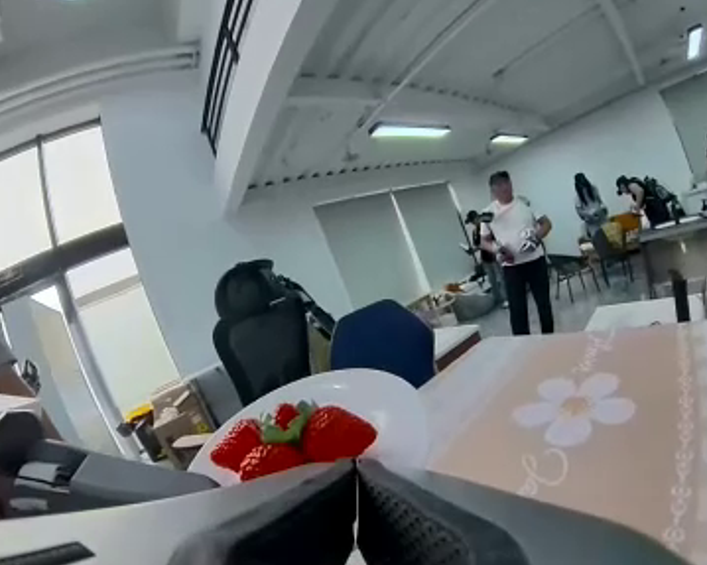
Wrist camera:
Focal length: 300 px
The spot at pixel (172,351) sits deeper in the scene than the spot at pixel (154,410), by 50 centimetres.
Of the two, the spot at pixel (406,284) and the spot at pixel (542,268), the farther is the spot at pixel (406,284).
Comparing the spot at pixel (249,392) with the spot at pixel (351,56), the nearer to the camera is the spot at pixel (249,392).
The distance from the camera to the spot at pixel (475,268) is 524 centimetres.
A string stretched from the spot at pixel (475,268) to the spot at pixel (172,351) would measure 494 centimetres.
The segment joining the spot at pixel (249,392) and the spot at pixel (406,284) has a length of 404 centimetres.
